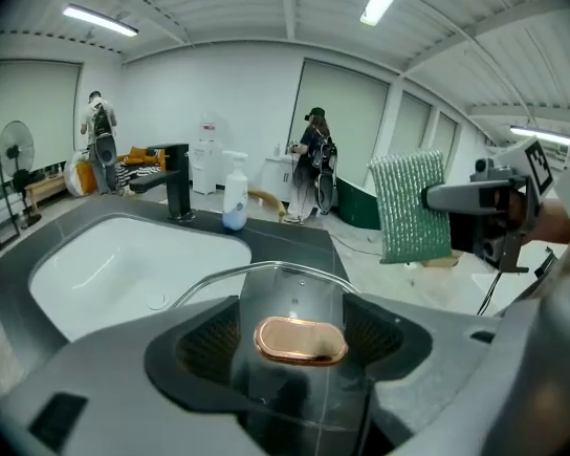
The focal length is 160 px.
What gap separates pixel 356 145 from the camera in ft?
8.332

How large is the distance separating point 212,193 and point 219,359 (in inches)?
117.33

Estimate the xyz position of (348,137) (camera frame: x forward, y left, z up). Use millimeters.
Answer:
(2492, -1145, 1644)

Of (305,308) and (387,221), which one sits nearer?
(387,221)

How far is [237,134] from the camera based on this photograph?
243.7cm

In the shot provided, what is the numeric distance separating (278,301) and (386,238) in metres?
0.167

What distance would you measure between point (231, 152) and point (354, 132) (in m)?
3.001

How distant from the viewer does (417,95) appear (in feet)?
6.077

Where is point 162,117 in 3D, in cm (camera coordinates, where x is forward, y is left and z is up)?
(225.4, 241.7, 210.2)

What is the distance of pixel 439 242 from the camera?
13.6 cm

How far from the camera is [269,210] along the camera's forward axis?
235.0cm

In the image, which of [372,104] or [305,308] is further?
[372,104]

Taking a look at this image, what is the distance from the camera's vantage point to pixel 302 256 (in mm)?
323

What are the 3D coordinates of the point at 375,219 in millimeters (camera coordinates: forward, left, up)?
(2365, -1491, 129)

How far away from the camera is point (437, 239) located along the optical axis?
5.40 inches

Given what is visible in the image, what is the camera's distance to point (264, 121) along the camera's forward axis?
7.657 ft

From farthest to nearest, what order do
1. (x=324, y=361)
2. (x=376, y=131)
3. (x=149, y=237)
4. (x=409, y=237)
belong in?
(x=376, y=131), (x=149, y=237), (x=409, y=237), (x=324, y=361)

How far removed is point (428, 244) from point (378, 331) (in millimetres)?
159

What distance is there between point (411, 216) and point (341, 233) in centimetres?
214.7

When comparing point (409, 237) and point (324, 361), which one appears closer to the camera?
point (324, 361)

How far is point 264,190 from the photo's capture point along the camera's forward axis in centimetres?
238.7

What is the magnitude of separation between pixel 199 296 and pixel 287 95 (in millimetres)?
2996

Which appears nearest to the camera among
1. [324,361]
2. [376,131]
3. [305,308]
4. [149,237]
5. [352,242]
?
[324,361]
